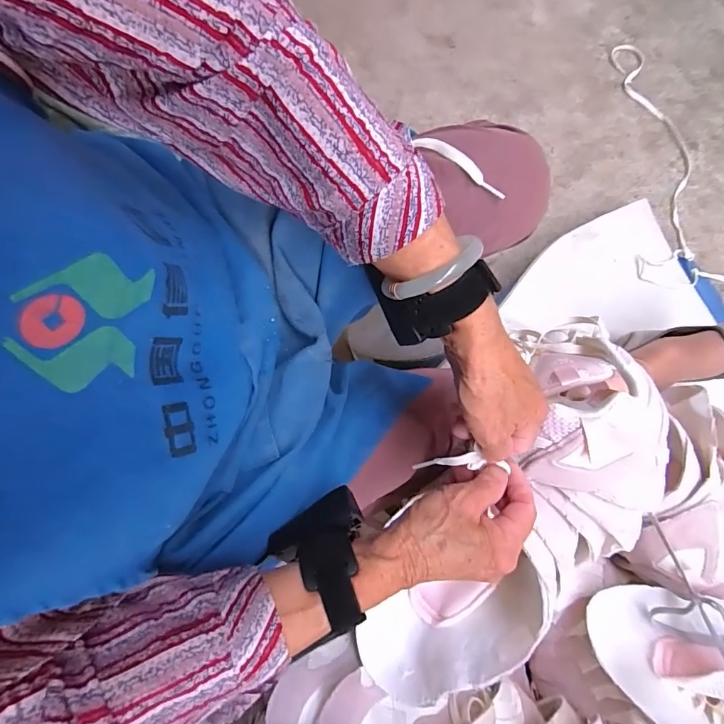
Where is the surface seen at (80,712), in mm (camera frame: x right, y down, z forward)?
(-138, 171, 222)

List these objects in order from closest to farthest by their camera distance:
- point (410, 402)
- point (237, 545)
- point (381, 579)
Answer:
point (381, 579) < point (237, 545) < point (410, 402)

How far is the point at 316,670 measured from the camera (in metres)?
0.458

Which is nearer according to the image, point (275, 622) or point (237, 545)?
point (275, 622)

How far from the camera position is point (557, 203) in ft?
2.599

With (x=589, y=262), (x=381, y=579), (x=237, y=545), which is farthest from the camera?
(x=589, y=262)

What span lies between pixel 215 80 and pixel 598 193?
805mm

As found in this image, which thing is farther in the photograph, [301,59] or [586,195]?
[586,195]

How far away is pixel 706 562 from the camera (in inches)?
19.02

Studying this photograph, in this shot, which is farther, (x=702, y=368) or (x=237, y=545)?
(x=702, y=368)

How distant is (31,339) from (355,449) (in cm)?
26.6

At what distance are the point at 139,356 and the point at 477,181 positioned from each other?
0.834 ft

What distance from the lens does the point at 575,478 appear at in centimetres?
35.7

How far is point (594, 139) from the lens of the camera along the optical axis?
0.818 meters

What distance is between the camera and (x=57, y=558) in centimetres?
19.2

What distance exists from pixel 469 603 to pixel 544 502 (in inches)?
5.44

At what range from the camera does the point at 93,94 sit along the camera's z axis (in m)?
0.220

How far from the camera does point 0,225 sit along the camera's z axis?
16.2 cm

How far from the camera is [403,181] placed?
219 mm

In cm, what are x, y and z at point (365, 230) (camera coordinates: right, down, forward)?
(0.2, -7.3, 23.2)

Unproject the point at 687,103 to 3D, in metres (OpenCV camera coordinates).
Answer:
(0.644, -0.513, 0.823)

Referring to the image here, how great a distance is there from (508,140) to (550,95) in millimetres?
676

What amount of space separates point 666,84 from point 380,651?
1.099 m
